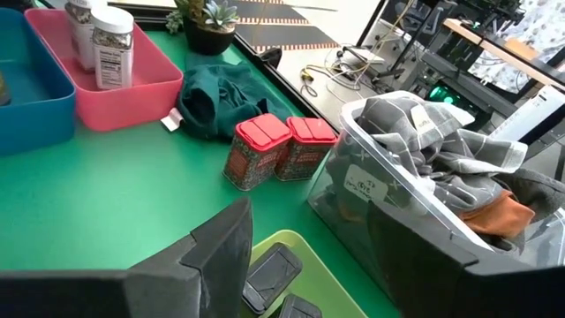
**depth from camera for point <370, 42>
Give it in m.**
3.59 meters

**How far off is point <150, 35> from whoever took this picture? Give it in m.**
0.56 meters

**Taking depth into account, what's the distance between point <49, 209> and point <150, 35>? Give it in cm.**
41 centimeters

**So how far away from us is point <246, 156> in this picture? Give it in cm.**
34 centimeters

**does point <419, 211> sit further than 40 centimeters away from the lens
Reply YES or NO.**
NO

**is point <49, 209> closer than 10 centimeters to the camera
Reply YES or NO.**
NO

